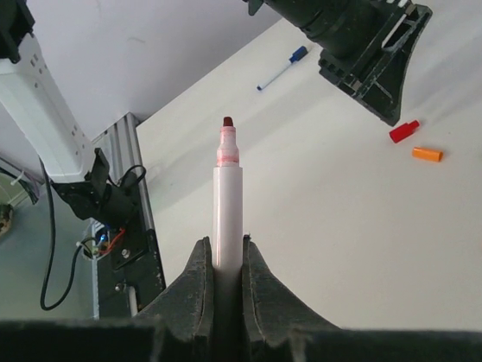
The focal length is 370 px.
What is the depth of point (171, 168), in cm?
66.5
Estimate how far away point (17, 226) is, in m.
0.856
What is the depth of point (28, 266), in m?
0.744
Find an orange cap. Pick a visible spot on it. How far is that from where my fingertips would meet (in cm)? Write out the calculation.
Where the fingertips would meet: at (229, 248), depth ~ 14.9 cm
Orange cap: at (428, 154), depth ~ 41.6 cm
Forward = object depth - fingertip depth = 41.6 - 14.9 = 26.7 cm
Right of the fingertips ~ 21.9 cm
Down from the fingertips ~ -7.5 cm
Distance = sqrt(forward**2 + right**2 + down**2) = sqrt(26.7**2 + 21.9**2 + (-7.5)**2) = 35.3 cm
